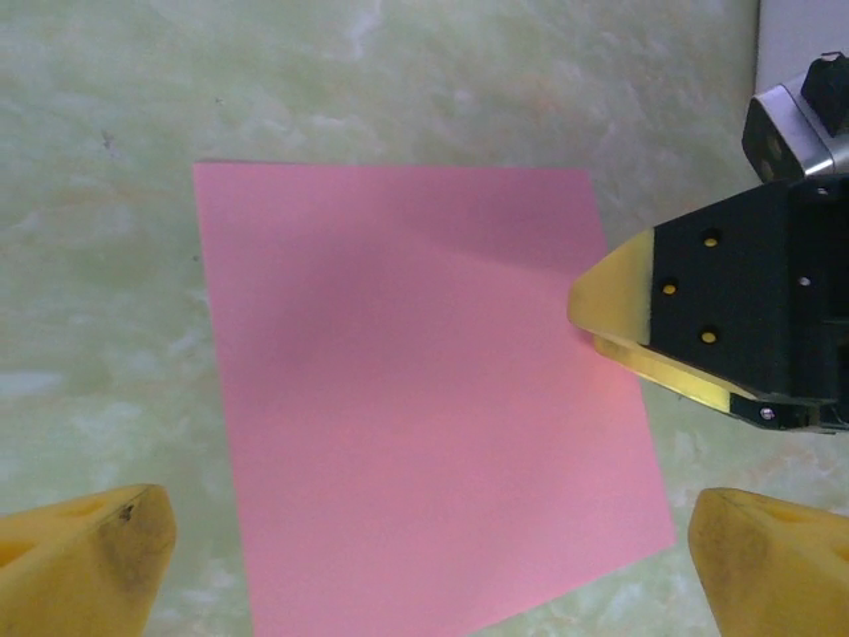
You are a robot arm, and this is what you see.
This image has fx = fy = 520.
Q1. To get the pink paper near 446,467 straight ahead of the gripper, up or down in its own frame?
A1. Down

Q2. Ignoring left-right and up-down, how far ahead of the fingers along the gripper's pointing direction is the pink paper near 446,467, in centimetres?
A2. Around 8.9 centimetres

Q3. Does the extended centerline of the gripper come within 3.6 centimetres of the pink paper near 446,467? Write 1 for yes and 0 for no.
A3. 0

